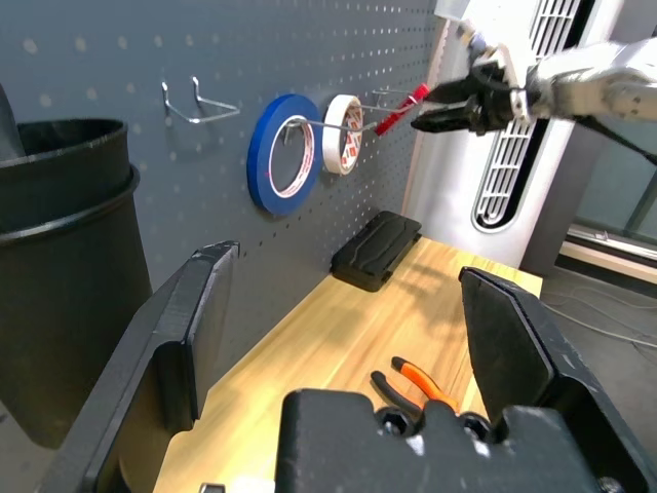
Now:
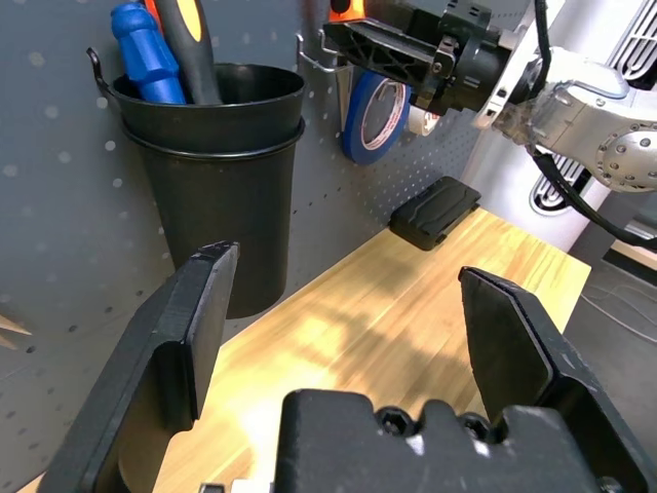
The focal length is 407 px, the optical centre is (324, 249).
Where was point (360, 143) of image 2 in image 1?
[272, 192]
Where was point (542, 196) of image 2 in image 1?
[483, 215]
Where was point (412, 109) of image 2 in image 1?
[325, 148]
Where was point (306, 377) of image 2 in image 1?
[254, 466]
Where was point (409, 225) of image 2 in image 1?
[351, 268]
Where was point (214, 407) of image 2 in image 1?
out of view
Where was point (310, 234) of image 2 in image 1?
[236, 299]
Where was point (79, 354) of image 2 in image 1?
out of view
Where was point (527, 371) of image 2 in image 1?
on the gripper
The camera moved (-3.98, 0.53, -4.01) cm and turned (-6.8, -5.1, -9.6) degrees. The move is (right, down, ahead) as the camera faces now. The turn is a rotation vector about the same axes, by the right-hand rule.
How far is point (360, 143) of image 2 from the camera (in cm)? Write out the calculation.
Match in image 1: (272, 192)
Lens distortion: small
Without the rotation = (272, 192) rotated by (6.8, 5.1, 9.6) degrees = (322, 137)
Parallax in x = 322 - 360 = -38 px
Pixels from centre = 322 - 324 = -2 px
Depth = (focal length * move right - pixels from centre * move ahead) / parallax = (407 * (-3.98) - (-2) * (-4.01)) / (-38) = (-1619.86 - 8.02) / (-38) = -1627.88 / (-38) = 42.8 cm
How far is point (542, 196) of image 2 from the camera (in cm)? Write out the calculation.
Match in image 1: (483, 215)
Lens distortion: small
Without the rotation = (483, 215) rotated by (6.8, 5.1, 9.6) degrees = (537, 195)
Parallax in x = 537 - 542 = -5 px, too small to triangulate
Depth by eye: about 104.2 cm
